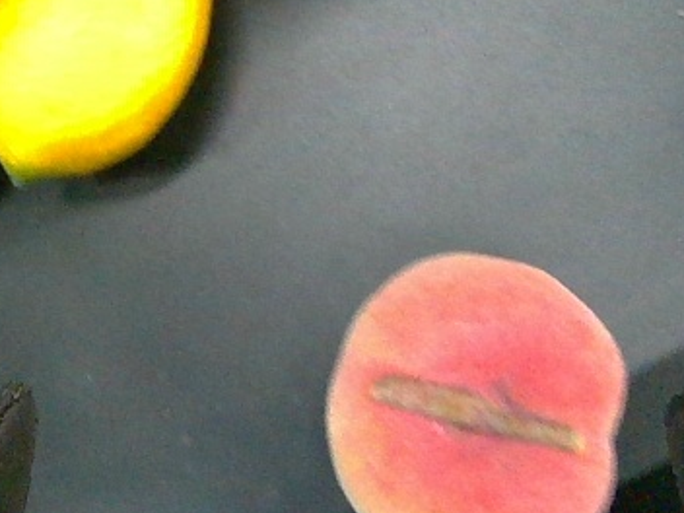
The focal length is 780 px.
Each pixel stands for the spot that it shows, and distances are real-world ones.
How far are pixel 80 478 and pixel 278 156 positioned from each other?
0.437ft

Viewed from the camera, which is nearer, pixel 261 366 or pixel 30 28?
pixel 30 28

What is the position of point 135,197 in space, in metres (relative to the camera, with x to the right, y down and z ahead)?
(-0.072, -0.021, 0.265)

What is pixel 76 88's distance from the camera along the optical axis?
209mm

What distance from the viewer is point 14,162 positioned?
0.22 metres

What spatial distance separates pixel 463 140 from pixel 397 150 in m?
0.02

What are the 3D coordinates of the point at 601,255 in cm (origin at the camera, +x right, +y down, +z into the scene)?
(8.0, 0.0, 24.8)

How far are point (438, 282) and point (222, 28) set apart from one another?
0.11 m

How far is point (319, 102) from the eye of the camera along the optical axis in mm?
258

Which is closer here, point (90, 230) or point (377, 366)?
point (377, 366)

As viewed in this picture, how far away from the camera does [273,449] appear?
26.1 centimetres

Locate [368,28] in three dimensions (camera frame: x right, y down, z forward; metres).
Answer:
(0.008, -0.076, 0.256)

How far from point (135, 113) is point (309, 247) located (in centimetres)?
7.5

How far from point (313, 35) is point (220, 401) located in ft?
0.42

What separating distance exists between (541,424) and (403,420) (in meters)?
0.03

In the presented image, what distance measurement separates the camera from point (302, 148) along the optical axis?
0.849ft

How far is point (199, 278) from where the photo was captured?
0.863 ft

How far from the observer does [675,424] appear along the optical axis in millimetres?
104

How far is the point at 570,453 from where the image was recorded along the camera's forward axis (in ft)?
0.64

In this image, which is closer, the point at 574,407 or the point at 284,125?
the point at 574,407

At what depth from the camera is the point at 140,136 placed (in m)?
0.22
